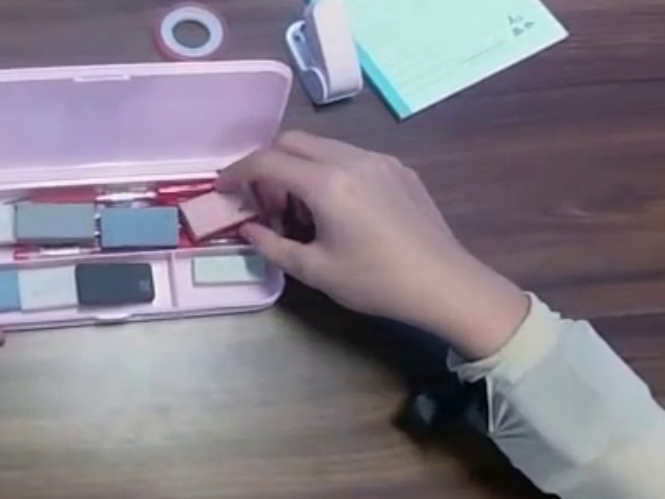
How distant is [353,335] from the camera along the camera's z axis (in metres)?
0.506

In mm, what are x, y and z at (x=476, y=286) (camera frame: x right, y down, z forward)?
(68, 20, 427)

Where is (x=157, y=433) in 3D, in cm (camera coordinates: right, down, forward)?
(-9.7, 11.4, 45.7)

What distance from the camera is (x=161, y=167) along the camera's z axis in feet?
1.585

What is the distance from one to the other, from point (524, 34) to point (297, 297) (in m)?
0.262

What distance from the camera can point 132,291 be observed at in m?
0.466

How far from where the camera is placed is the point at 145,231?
0.461 m

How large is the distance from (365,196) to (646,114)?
0.910 ft

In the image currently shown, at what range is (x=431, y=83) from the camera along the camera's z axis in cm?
56.2

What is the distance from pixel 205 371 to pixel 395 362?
11.3cm

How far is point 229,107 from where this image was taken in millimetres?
472

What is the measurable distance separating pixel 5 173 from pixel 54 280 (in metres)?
0.074

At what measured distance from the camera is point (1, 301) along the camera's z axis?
443mm

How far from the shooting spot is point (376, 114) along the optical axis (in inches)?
21.77

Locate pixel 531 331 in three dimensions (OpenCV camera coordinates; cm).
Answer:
(9.1, 4.3, 42.2)

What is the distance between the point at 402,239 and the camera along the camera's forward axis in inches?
16.50
